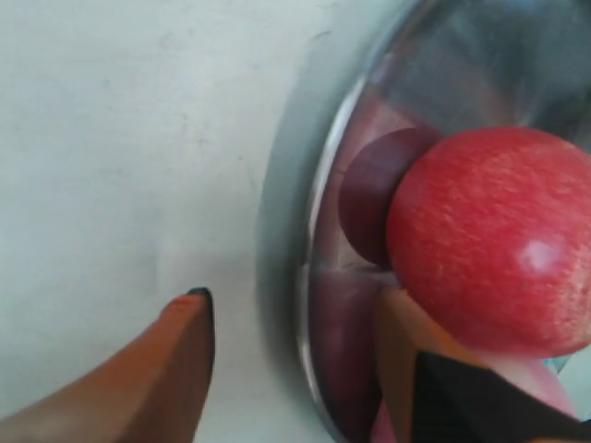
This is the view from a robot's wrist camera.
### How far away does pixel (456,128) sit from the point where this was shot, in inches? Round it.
roughly 7 inches

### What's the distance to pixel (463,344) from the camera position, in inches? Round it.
roughly 6 inches

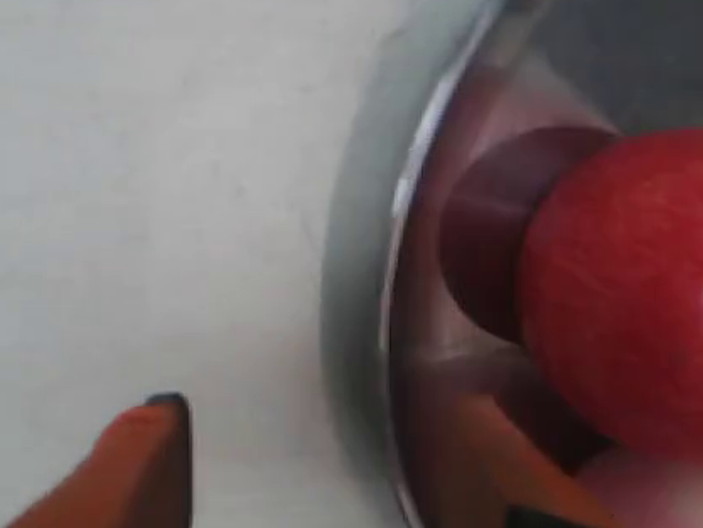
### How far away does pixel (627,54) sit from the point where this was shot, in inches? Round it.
roughly 9 inches

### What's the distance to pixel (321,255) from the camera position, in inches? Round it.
roughly 8 inches

